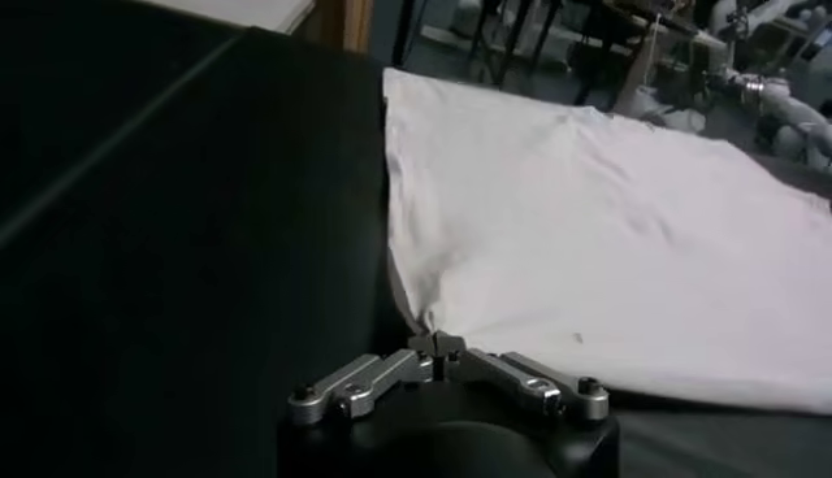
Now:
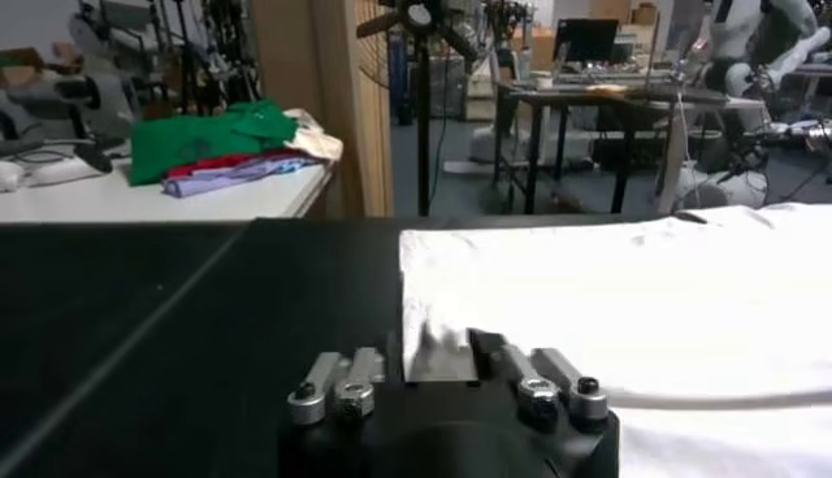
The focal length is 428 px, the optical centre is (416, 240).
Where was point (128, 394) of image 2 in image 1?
[170, 133]
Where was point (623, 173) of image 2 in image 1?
[589, 84]
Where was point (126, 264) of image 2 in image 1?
[137, 37]
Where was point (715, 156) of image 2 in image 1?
[676, 90]
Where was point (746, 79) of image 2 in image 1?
[727, 18]
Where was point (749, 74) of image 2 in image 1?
[731, 14]
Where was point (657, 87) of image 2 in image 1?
[644, 2]
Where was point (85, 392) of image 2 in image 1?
[136, 125]
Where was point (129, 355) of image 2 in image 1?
[163, 108]
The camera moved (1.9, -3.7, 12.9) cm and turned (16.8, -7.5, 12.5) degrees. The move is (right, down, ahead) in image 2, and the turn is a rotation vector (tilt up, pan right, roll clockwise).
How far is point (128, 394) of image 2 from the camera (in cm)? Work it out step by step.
In image 1: (170, 133)
Lens distortion: small
Corrected for the turn = (170, 133) rotated by (-16.8, 7.5, -12.5) degrees = (239, 308)
Disparity in x = 239 - 128 = 111 px
Pixels from centre = 239 - 416 = -177 px
Depth = (focal length · move right - pixels from centre · move ahead) / disparity = (428 · 1.9 - (-177) · 12.9) / 111 = (813.2 - (-2283.3)) / 111 = 3096.5 / 111 = 27.9 cm
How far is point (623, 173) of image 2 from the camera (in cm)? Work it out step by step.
In image 1: (589, 84)
Lens distortion: small
Corrected for the turn = (589, 84) rotated by (-16.8, 7.5, -12.5) degrees = (617, 172)
Disparity in x = 617 - 623 = -6 px, too small to triangulate
Depth by eye ≈ 227.7 cm
